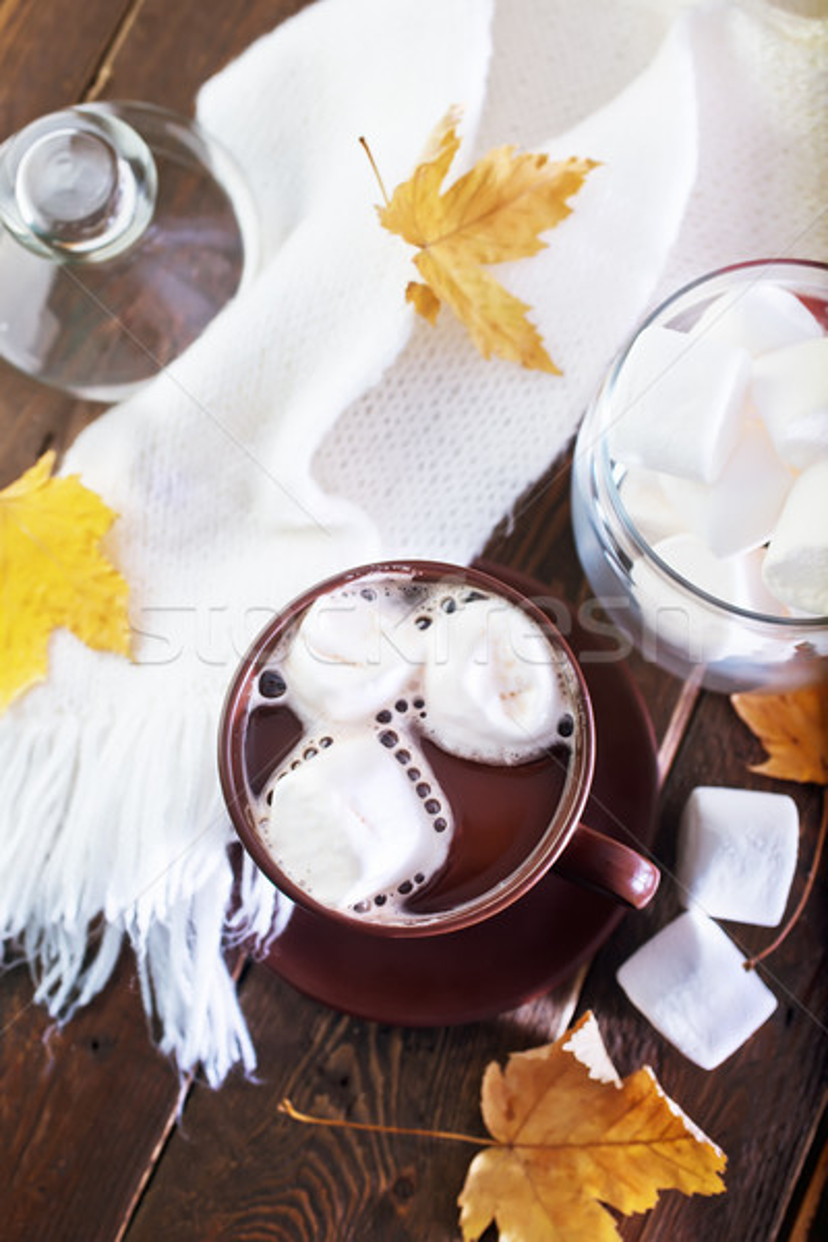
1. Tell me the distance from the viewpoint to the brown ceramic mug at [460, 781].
42.2 cm.
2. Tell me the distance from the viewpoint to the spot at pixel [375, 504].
48.5 cm.
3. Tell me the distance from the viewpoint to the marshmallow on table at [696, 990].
47.2 cm.
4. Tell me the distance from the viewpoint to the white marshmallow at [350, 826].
40.2 cm.
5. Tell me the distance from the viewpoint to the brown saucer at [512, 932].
46.4 cm.
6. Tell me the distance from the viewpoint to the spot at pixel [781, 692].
48.3 cm.
